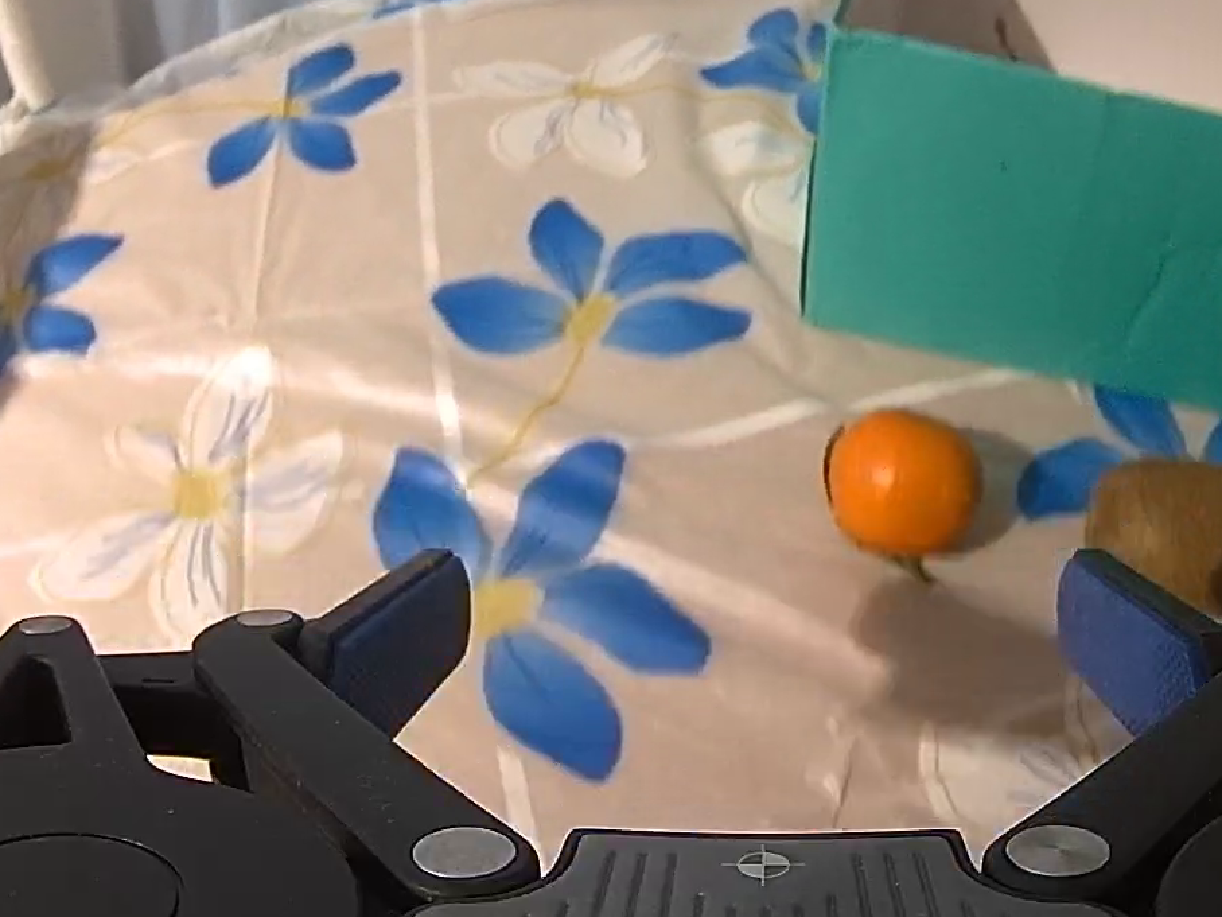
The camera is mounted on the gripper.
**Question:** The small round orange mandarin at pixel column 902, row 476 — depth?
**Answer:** Depth: 252 mm.

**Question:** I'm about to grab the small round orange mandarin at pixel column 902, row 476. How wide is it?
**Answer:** Looks like 41 mm.

